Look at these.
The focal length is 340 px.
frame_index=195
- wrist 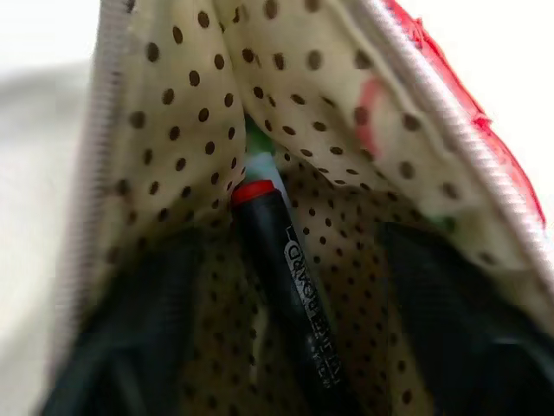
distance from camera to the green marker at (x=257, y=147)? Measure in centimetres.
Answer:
around 12.5 cm
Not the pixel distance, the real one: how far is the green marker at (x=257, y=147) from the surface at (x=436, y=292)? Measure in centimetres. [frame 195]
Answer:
around 7.8 cm
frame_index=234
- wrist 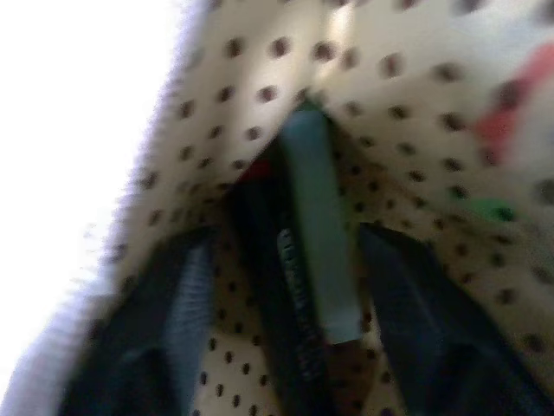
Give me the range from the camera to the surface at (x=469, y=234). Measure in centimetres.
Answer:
around 9.0 cm
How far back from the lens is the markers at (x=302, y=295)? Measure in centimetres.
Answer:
around 10.5 cm
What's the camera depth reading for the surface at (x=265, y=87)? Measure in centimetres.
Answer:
around 7.8 cm
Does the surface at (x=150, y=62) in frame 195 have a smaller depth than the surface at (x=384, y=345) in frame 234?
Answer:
yes
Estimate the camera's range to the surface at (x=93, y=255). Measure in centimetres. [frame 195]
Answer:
around 6.1 cm
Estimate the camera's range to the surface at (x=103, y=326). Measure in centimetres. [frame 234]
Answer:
around 6.2 cm
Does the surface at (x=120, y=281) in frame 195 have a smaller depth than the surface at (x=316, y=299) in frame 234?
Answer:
yes
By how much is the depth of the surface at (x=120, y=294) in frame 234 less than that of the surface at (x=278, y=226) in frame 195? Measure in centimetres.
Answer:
5.3 cm
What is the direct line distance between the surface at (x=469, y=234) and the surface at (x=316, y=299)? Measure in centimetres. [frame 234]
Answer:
around 4.7 cm
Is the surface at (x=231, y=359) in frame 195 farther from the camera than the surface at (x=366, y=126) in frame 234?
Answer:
yes
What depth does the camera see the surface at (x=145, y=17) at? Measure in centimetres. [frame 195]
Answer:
around 6.1 cm
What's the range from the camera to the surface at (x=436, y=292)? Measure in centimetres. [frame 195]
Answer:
around 7.0 cm
